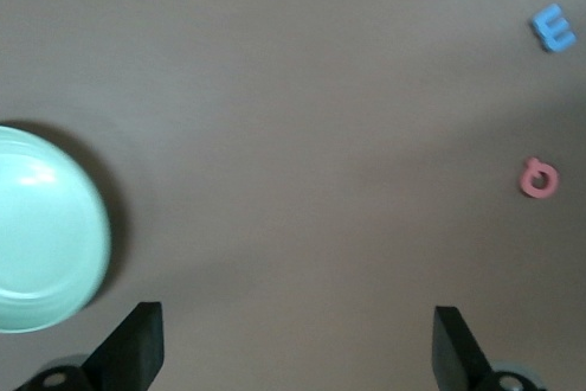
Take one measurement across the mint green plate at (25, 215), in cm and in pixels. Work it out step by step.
True size ≈ 19.1 cm
Edge pixels: (27, 133), (27, 331)
Apparent size = 331 - 133 = 198 px
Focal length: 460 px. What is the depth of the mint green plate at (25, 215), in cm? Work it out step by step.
Distance from the camera = focal length * true size / apparent size = 460 * 19.1 / 198 = 44.4 cm
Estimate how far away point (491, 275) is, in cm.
45.0
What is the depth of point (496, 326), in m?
0.46
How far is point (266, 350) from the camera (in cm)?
46.4
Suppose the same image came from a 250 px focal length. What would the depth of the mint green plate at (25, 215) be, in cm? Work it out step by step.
Distance from the camera = focal length * true size / apparent size = 250 * 19.1 / 198 = 24.1 cm
